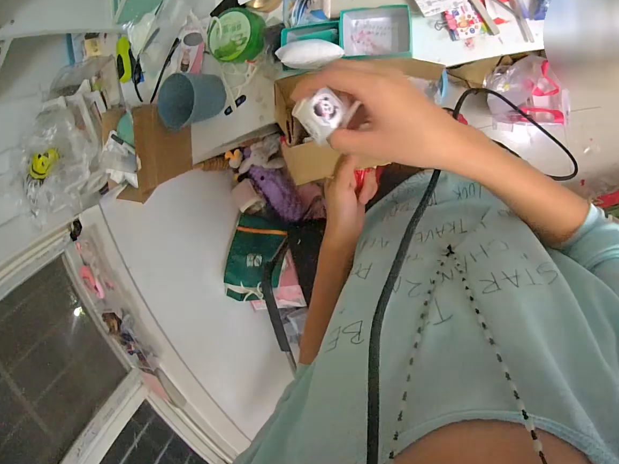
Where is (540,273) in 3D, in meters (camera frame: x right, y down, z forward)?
(0.162, 0.032, 0.190)

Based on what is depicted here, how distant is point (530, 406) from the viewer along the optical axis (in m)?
0.129

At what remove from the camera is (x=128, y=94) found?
2.113 feet

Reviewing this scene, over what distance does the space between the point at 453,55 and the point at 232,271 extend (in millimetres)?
927

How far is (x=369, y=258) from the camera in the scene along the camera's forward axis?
0.355 m

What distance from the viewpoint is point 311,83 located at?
8.96 inches

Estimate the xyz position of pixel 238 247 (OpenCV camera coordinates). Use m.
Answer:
(-0.263, 0.055, 1.185)

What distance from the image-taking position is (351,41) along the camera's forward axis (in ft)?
1.522

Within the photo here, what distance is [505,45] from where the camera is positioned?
384mm

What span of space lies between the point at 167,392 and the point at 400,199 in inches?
34.86

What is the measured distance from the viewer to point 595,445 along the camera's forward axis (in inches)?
3.49

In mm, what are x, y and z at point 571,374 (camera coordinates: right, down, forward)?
(136, 82, 123)

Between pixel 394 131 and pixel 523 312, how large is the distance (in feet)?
0.500

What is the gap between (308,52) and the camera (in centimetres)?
40.6

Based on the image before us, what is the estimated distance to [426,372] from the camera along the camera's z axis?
0.191m
